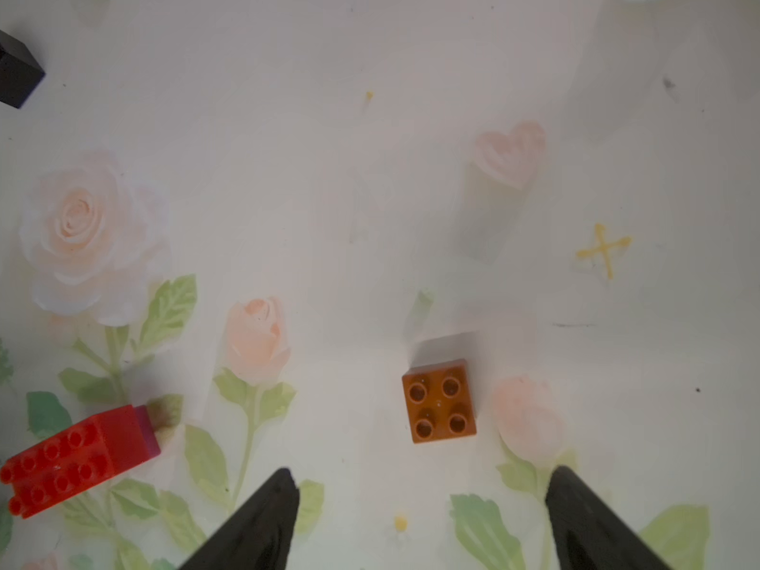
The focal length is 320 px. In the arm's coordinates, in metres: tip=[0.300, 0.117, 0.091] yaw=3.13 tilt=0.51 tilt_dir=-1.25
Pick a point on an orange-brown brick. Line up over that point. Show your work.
Orange-brown brick: at (439, 402)
Going straight down, the gripper lands at: (446, 411)
Offset right in the picture ~ -0.004 m
Offset up in the picture ~ 0.004 m
Picture right, in the arm's axes = (cos(yaw), sin(yaw)) = (cos(3.13), sin(3.13)) = (-1.000, 0.012)
Picture up, in the arm's axes = (-sin(yaw), cos(yaw)) = (-0.012, -1.000)
Move = offset right * picture right + offset up * picture up = -0.004 * (-1.000, 0.012) + 0.004 * (-0.012, -1.000) = (0.004, -0.004) m
Goal = tip + move = (0.300, 0.117) + (0.004, -0.004) = (0.304, 0.113) m
Distance to move = sqrt(0.004**2 + (-0.004)**2) = 0.006 m
Lined up before the move (within 0.02 m)? 0.006 < 0.02, so yes
